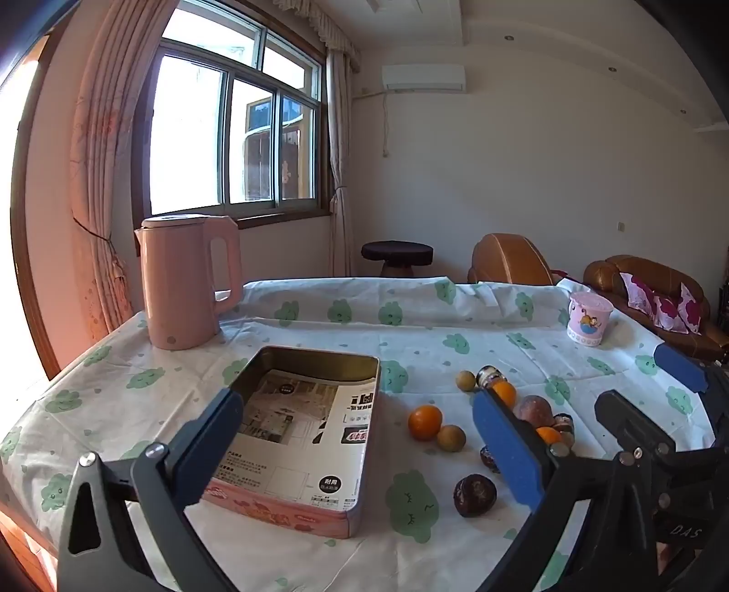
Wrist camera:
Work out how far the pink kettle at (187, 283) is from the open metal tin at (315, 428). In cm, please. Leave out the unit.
30.8
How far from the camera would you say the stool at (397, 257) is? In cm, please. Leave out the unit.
213.4
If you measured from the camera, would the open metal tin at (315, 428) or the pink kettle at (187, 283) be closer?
open metal tin
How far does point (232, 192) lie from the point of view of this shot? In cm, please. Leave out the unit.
143.9
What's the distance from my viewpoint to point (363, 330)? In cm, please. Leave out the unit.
47.7
